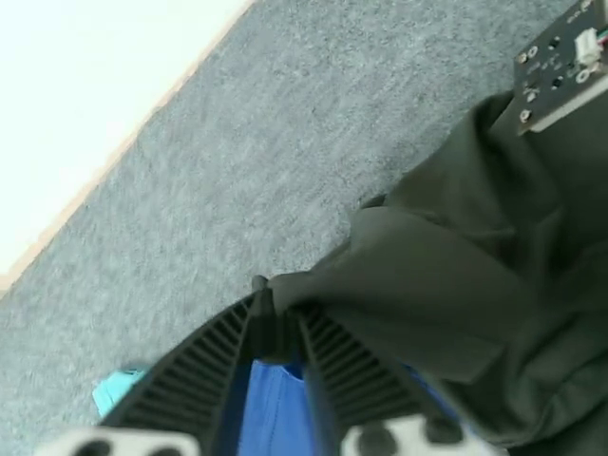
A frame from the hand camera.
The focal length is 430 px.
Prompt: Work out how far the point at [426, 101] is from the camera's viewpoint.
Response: It's 295 millimetres away.

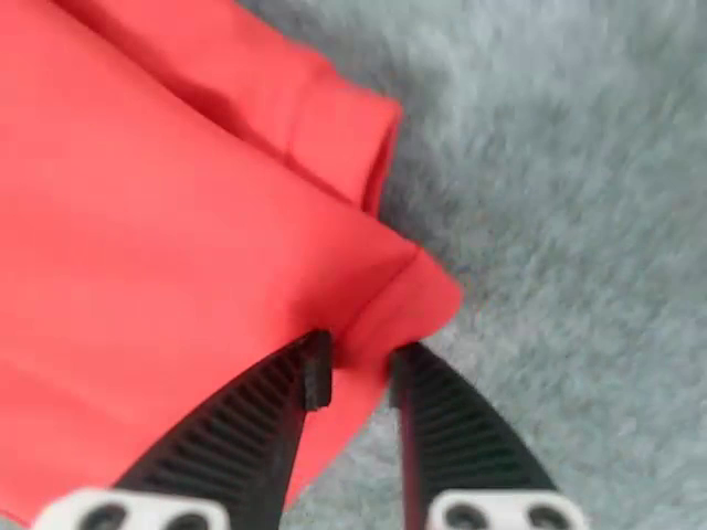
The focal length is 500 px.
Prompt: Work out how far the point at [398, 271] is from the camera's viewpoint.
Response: It's 130 millimetres away.

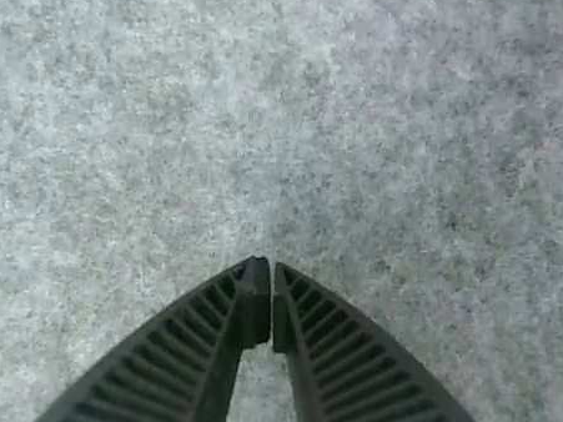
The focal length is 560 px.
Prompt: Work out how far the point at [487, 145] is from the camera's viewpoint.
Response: It's 136 millimetres away.

